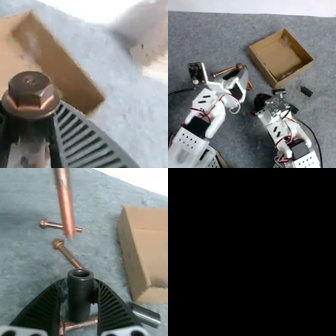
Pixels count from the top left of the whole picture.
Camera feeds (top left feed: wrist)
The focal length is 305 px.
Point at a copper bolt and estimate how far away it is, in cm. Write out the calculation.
Location: (30, 91)
Endpoints: (8, 87), (58, 104)
Apparent size = sqrt((58 - 8)^2 + (104 - 87)^2) = 53 px
Physical size: about 2.0 cm
Depth = focal length * physical size / apparent size = 305 * 2.0 / 53 = 11.5 cm
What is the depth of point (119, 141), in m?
0.429
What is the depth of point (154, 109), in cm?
54.5
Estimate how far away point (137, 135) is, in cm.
46.2
